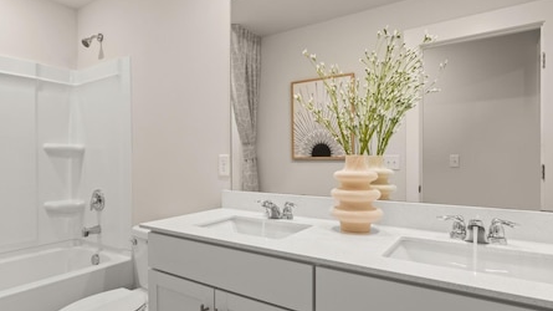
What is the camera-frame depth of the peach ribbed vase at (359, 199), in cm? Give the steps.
Edges: (354, 154), (358, 234)
Real size across the view ≈ 29.6 cm
Apparent size = √((358 − 354)² + (234 − 154)²) = 80 px
Focal length ≈ 350 px
Depth = focal length × real size / apparent size = 350 × 29.6 / 80 = 129.5 cm
